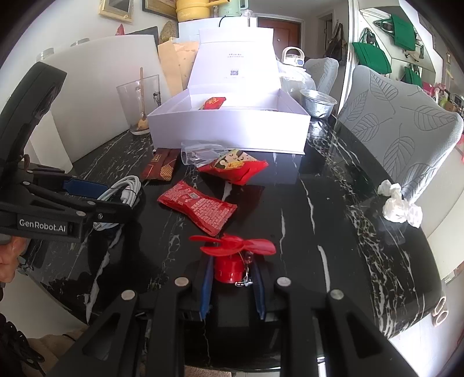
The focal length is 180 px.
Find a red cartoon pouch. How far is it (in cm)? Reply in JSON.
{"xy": [235, 166], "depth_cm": 17.1}
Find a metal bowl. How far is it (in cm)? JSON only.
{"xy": [318, 103], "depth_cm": 32.7}
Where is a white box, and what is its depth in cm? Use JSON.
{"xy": [235, 65], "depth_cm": 36.2}
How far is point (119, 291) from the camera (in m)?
0.11
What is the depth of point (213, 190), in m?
0.18
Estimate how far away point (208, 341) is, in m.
0.09
